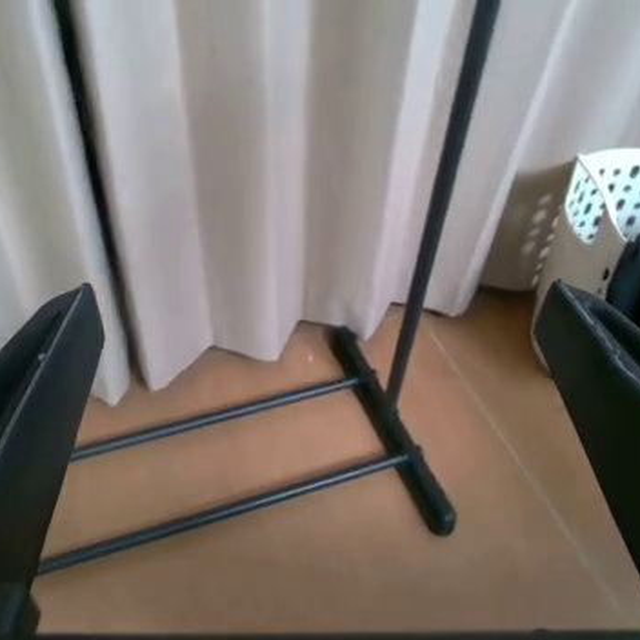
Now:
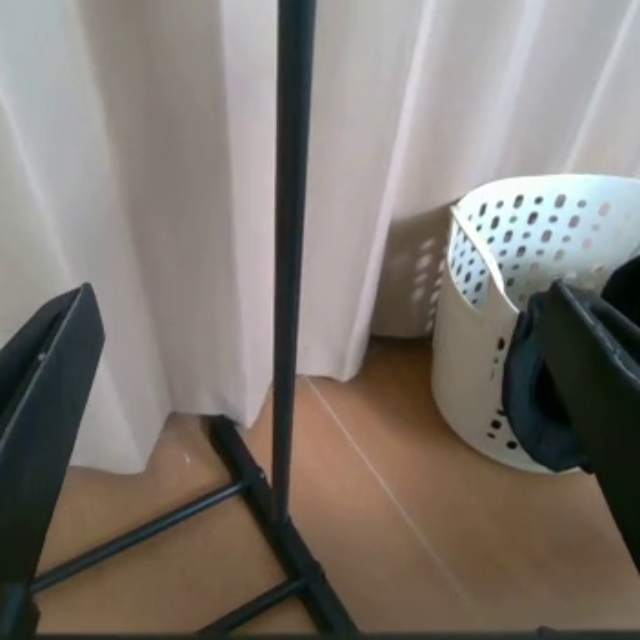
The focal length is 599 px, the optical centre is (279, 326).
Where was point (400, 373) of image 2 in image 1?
[502, 321]
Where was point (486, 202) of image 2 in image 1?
[604, 168]
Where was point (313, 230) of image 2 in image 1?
hidden
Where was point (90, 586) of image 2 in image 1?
[224, 435]
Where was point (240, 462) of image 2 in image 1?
[357, 364]
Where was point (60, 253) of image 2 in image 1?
[269, 134]
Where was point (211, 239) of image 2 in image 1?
[375, 150]
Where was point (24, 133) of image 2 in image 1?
[271, 31]
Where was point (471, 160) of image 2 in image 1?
[597, 127]
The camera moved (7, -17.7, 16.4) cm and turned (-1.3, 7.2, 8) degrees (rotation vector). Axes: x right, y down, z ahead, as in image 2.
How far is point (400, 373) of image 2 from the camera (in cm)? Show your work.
Same point in image 1: (502, 321)
Lens distortion: small
With the camera's turn undone = (502, 321) rotated by (1.3, -7.2, -8) degrees = (416, 283)
Shift in y = 283 − 373 = -90 px
Pixels from centre = 283 − 326 = -43 px
Depth = (focal length × move down − pixels from centre × move ahead) ÷ shift = (599 × (-17.7) − (-43) × 16.4) ÷ (-90) = (-10602.3 − (-705.2)) ÷ (-90) = -9897.1 ÷ (-90) = 110.0 cm
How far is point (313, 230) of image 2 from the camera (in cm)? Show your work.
Same point in image 1: hidden, so can't triangulate
Depth ≈ 81.6 cm
